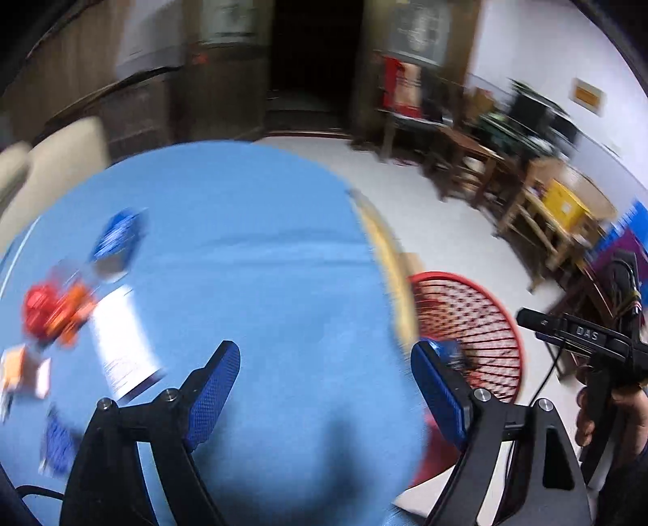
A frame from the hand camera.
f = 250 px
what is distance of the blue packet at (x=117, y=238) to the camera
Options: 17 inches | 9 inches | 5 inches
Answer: 9 inches
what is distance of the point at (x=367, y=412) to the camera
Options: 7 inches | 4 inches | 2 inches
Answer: 7 inches
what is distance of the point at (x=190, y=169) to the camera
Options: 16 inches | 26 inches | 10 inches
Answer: 16 inches
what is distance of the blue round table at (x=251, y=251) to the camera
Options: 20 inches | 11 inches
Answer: 11 inches
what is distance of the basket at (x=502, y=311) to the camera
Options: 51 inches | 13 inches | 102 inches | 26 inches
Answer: 13 inches
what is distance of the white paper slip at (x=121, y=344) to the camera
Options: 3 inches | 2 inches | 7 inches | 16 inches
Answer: 7 inches
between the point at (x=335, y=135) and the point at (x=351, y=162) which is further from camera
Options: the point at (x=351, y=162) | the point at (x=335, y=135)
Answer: the point at (x=335, y=135)
